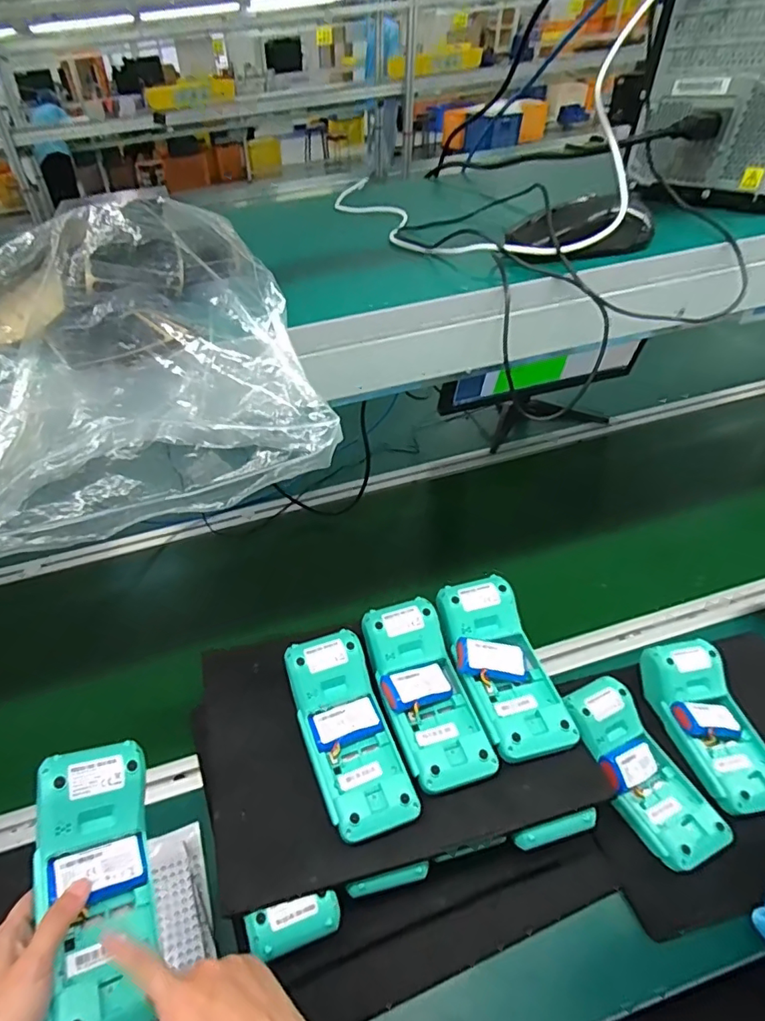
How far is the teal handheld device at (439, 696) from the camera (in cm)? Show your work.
Endpoints: (387, 607), (463, 787)
True span ~ 19.3 cm
Span in pixels = sqrt((463 - 387)**2 + (787 - 607)**2) = 195 px
Focal length ~ 520 px
Depth = focal length * true span / span in pixels = 520 * 19.3 / 195 = 51.5 cm
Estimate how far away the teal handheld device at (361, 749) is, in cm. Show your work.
Endpoints: (311, 639), (385, 833)
True span ~ 19.6 cm
Span in pixels = sqrt((385 - 311)**2 + (833 - 639)**2) = 208 px
Depth = focal length * true span / span in pixels = 520 * 19.6 / 208 = 49.0 cm
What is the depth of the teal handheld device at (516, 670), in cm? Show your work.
Endpoints: (461, 584), (542, 757)
True span ~ 19.3 cm
Span in pixels = sqrt((542 - 461)**2 + (757 - 584)**2) = 191 px
Depth = focal length * true span / span in pixels = 520 * 19.3 / 191 = 52.5 cm
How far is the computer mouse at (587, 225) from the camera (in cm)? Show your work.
Endpoints: (504, 236), (653, 221)
True span ~ 11.1 cm
Span in pixels = sqrt((653 - 504)**2 + (236 - 221)**2) = 150 px
Depth = focal length * true span / span in pixels = 520 * 11.1 / 150 = 38.5 cm
